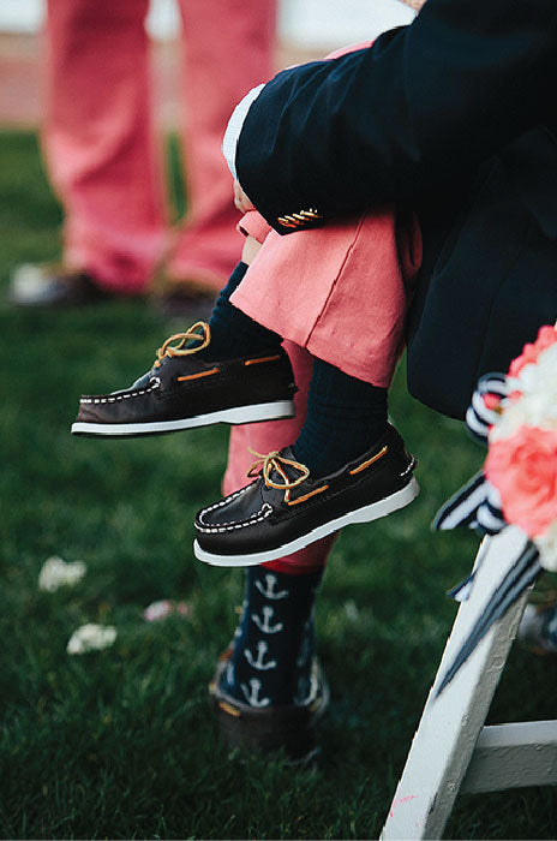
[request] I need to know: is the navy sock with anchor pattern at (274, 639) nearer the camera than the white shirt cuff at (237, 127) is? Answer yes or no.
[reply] no
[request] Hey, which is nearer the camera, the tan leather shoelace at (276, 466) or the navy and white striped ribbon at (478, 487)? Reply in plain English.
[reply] The navy and white striped ribbon is the nearer one.
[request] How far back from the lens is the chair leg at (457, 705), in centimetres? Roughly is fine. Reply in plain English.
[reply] I'd estimate 114 centimeters.
